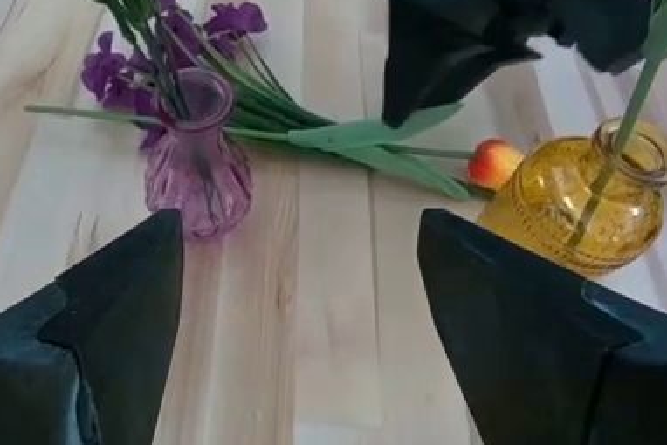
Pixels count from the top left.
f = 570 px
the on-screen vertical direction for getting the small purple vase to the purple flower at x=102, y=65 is up
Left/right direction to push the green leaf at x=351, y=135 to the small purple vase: left.
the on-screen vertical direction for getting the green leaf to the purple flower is up
